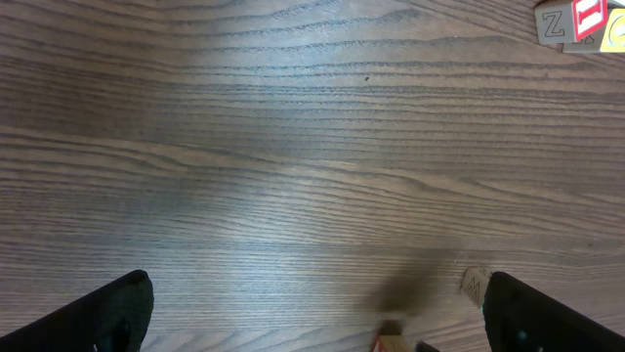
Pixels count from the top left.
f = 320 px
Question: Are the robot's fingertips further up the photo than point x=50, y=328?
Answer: Yes.

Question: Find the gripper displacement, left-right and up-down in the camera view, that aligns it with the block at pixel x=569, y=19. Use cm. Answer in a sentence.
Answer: In the wrist camera view, aligning the jaws with the block at pixel x=569, y=19 takes a move of 18.7 cm right and 7.5 cm up.

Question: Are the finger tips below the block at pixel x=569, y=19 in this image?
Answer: Yes.

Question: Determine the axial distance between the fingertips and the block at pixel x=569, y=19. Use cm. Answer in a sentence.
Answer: Along the tool axis, the block at pixel x=569, y=19 sits beyond the tool tip by 18.5 cm.

